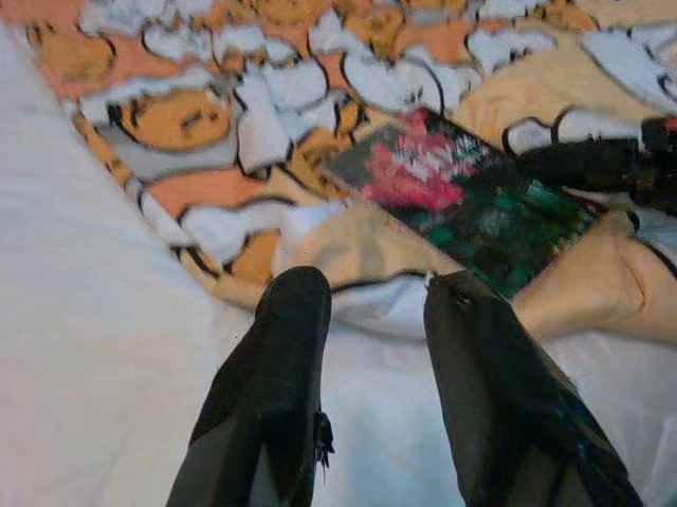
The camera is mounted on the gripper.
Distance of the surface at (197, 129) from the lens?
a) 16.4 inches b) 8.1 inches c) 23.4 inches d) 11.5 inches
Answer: a
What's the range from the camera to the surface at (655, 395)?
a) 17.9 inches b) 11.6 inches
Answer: b
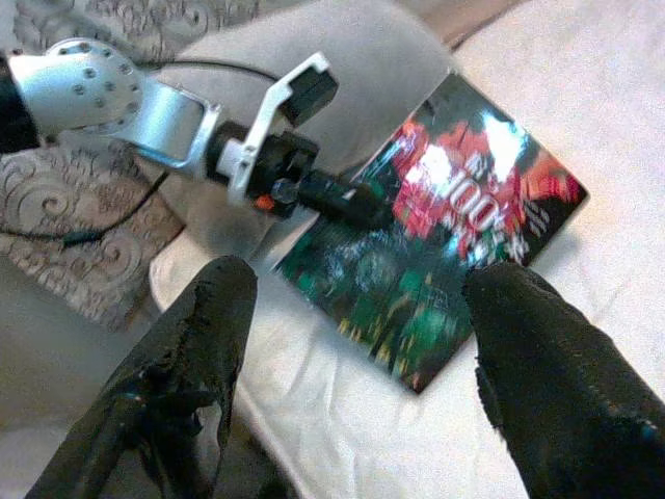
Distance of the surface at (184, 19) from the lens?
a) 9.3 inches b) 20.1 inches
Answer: b
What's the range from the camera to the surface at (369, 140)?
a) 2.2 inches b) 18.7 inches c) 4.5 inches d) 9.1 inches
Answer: b
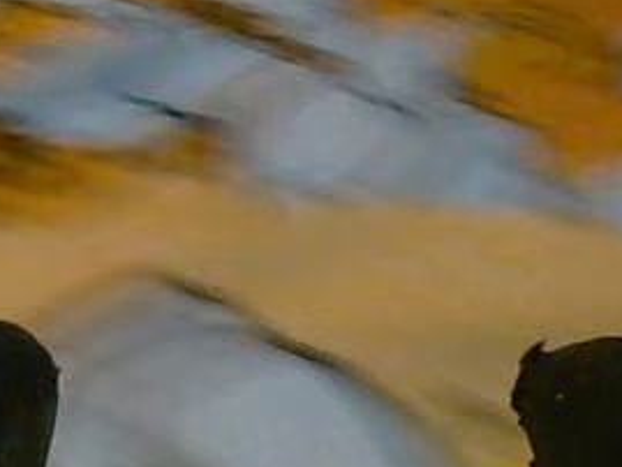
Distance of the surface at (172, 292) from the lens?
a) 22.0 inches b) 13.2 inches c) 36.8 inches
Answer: b
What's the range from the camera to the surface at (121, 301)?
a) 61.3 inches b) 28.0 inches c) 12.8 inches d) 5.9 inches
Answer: c
